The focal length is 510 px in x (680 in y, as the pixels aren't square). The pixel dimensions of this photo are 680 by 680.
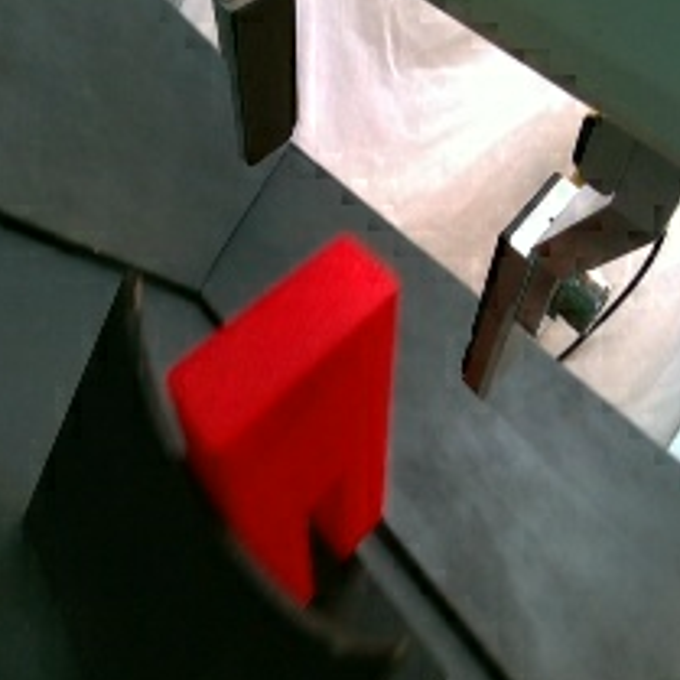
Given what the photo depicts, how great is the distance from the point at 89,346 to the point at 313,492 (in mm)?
188

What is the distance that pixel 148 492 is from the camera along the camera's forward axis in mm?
144

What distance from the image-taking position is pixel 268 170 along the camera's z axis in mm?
572

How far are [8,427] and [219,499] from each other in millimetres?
122

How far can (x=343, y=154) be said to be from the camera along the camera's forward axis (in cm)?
69.1

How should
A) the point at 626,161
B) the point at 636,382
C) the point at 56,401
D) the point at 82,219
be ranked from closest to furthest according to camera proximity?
the point at 626,161, the point at 56,401, the point at 82,219, the point at 636,382

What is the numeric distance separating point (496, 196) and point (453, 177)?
0.185 ft

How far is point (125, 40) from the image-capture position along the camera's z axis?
0.418m

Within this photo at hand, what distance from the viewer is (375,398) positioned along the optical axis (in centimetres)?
16.4

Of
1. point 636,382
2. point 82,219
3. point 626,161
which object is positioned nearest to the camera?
point 626,161

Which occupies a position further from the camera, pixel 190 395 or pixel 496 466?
pixel 496 466

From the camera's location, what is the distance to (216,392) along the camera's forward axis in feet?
0.412

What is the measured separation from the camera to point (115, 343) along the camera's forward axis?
0.522ft

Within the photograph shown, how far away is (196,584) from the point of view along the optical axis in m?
0.131

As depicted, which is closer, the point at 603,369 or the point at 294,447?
the point at 294,447

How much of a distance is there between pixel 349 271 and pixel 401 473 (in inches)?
9.48

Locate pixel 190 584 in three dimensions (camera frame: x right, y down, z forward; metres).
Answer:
(-0.039, 0.048, 0.132)

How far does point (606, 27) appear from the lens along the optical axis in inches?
2.62

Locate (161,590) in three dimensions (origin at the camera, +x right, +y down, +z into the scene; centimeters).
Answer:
(-4.9, 5.1, 13.7)

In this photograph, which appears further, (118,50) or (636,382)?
(636,382)

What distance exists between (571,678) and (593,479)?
0.374 ft

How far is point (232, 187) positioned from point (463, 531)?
0.337m

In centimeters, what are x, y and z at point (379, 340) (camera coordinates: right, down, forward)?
(1.1, 0.0, 14.9)
